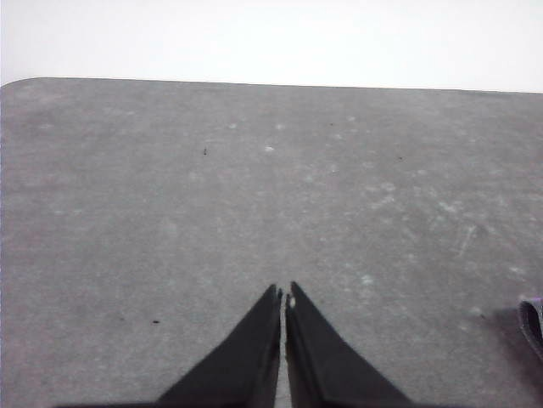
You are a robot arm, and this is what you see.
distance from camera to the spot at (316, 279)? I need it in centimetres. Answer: Roughly 29.1 cm.
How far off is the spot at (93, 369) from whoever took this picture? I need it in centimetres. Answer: Approximately 22.1 cm.
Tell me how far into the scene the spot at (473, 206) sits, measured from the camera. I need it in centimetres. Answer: Its depth is about 38.9 cm.
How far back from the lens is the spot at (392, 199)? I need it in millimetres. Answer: It's 392 mm away.
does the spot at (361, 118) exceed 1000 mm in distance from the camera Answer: No.
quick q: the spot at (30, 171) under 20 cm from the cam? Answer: No.
